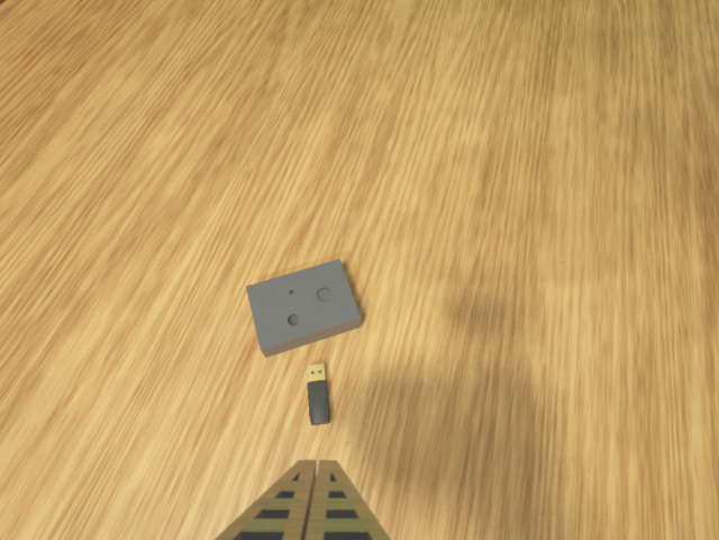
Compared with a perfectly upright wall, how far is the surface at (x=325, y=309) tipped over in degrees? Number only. 90
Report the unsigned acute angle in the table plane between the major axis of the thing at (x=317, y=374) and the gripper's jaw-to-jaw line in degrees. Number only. 83
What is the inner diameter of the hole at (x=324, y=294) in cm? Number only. 1.1
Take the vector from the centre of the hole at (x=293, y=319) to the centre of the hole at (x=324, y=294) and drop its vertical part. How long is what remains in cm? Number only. 2.9
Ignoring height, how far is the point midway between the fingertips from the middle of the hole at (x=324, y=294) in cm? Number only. 12.0
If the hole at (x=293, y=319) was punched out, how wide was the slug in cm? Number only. 0.9
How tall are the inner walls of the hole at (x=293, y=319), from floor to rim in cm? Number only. 0.5
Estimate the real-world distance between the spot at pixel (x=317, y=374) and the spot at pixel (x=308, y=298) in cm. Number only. 5.4
